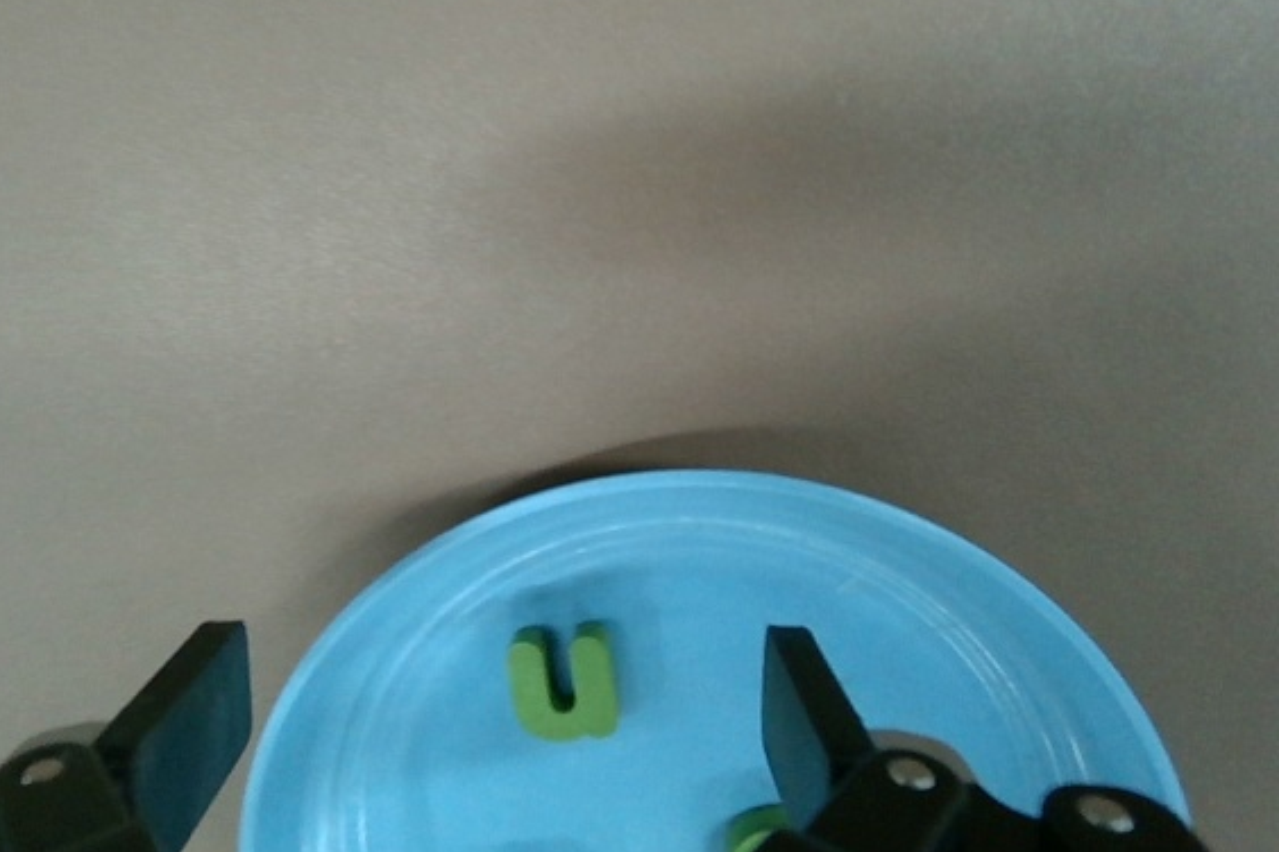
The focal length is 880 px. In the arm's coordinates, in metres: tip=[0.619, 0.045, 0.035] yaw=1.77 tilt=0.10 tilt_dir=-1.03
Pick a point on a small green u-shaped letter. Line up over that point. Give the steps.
Small green u-shaped letter: at (549, 712)
Spot straight below the gripper: (528, 602)
Gap right in the picture: about 0.006 m
Gap up in the picture: about -0.023 m
Picture right, in the arm's axes = (cos(yaw), sin(yaw)) = (cos(1.77), sin(1.77)) = (-0.198, 0.980)
Picture up, in the arm's axes = (-sin(yaw), cos(yaw)) = (-0.980, -0.198)
Move = gap right * picture right + gap up * picture up = 0.006 * (-0.198, 0.980) + (-0.023) * (-0.980, -0.198) = (0.021, 0.010) m
Target = tip + move = (0.619, 0.045) + (0.021, 0.010) = (0.640, 0.055) m
Distance to move = sqrt(0.021^2 + 0.010^2) = 0.023 m
Lined up before the move (within 0.02 m)? 0.023 >= 0.02, so no
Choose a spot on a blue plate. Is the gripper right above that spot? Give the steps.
Blue plate: at (400, 769)
Spot straight below the gripper: (528, 602)
Gap right in the picture: about -0.031 m
Gap up in the picture: about -0.044 m
Picture right, in the arm's axes = (cos(yaw), sin(yaw)) = (cos(1.77), sin(1.77)) = (-0.198, 0.980)
Picture up, in the arm's axes = (-sin(yaw), cos(yaw)) = (-0.980, -0.198)
Move = gap right * picture right + gap up * picture up = -0.031 * (-0.198, 0.980) + (-0.044) * (-0.980, -0.198) = (0.049, -0.022) m
Target = tip + move = (0.619, 0.045) + (0.049, -0.022) = (0.668, 0.023) m
Distance to move = sqrt(0.049^2 + (-0.022)^2) = 0.054 m
Lined up (within 0.02 m)? 0.054 >= 0.02, so no
